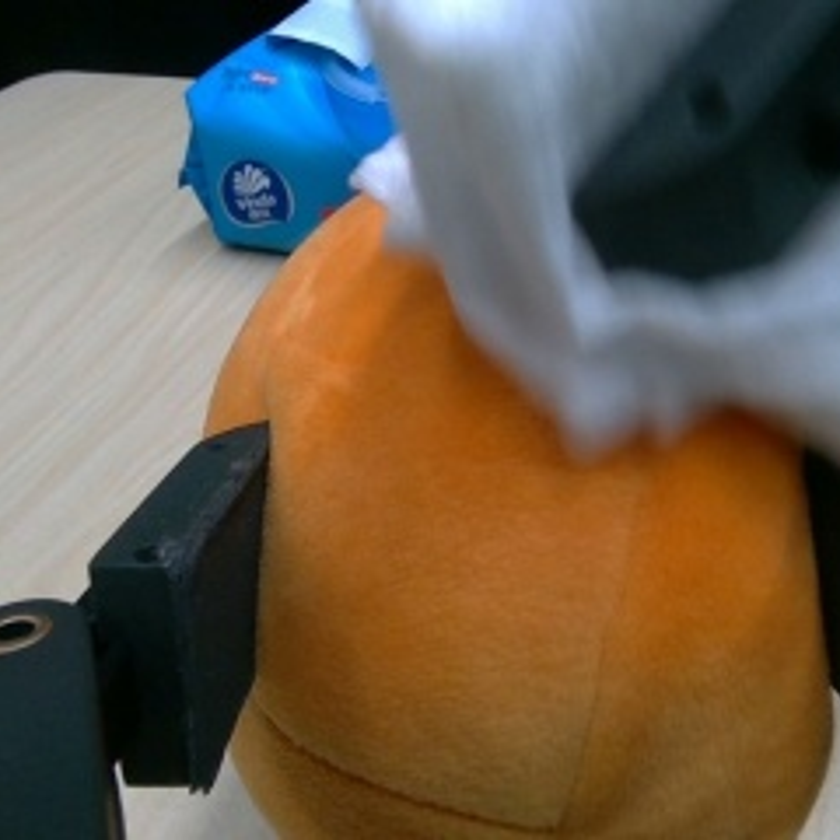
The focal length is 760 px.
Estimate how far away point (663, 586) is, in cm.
6.9
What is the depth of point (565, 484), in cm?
7.0
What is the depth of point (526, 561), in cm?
7.0
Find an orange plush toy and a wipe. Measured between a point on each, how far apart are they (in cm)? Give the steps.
Orange plush toy: at (488, 593), depth ≈ 7.0 cm
Wipe: at (768, 330), depth ≈ 6.3 cm
Gap in the image plane ≈ 3.3 cm
Depth gap = 7.0 − 6.3 = 0.7 cm
Distance = √(gap in the image plane² + depth gap²) = √(3.3² + 0.7²) = 3.4 cm
